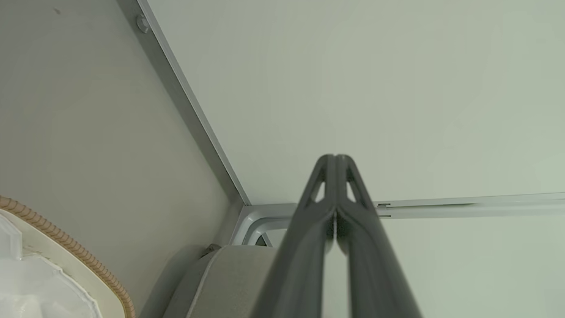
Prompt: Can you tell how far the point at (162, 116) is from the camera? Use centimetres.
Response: 72.5 centimetres.

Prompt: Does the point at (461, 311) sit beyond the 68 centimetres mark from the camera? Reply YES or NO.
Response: YES.

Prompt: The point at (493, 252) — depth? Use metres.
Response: 0.851 metres.

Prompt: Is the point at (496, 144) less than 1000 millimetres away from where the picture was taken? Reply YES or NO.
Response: YES.

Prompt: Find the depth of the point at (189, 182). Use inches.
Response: 31.5 inches.

